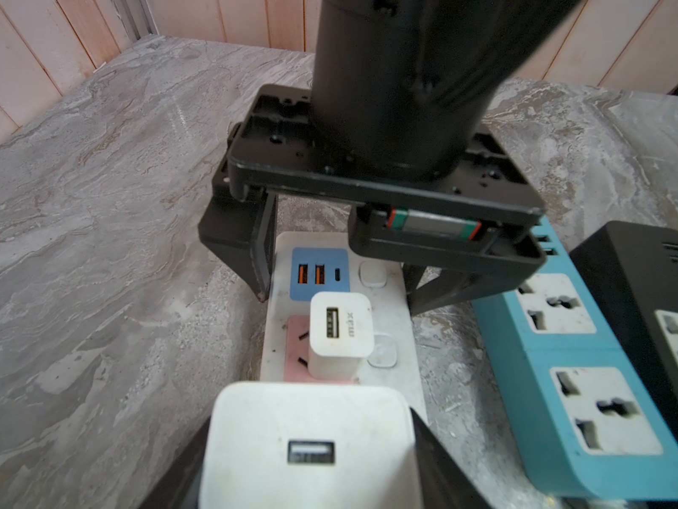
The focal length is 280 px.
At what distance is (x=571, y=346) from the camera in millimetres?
156

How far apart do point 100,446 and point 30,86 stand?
1.321ft

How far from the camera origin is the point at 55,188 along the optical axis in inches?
8.94

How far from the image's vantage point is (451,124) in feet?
0.268

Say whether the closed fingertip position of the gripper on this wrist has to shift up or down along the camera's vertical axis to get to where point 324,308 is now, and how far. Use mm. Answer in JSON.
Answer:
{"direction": "up", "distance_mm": 31}

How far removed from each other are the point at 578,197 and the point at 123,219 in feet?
1.239

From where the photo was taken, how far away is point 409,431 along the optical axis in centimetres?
7.6

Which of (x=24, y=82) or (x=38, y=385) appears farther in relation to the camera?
(x=24, y=82)

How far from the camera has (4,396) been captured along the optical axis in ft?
0.465

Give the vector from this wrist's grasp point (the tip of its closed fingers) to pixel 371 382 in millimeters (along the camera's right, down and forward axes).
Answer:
(25, 7, 50)

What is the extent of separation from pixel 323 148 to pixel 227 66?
35.4 centimetres

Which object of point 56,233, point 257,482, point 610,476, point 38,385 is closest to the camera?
point 257,482

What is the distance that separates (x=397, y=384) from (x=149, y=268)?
7.10 inches

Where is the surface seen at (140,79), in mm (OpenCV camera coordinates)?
(-246, -202, 331)

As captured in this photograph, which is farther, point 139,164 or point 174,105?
point 174,105

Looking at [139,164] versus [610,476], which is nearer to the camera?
[610,476]

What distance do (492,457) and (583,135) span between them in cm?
30.8

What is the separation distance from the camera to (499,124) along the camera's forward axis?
0.316m

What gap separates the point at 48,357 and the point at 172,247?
9.6 centimetres

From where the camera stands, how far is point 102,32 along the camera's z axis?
37.1 cm

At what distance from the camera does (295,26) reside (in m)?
0.403

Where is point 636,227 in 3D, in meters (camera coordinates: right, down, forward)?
(0.188, -0.016, 0.204)

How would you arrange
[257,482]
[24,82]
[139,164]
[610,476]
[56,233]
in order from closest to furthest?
[257,482] < [610,476] < [56,233] < [139,164] < [24,82]

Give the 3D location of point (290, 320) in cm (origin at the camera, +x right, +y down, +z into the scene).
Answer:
(-2.7, 3.3, 15.1)

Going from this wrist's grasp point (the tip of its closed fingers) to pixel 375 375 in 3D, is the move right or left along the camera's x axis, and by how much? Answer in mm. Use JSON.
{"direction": "right", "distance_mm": 27}

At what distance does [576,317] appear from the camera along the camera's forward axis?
0.164m

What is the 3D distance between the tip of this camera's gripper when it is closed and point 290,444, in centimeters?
2.7
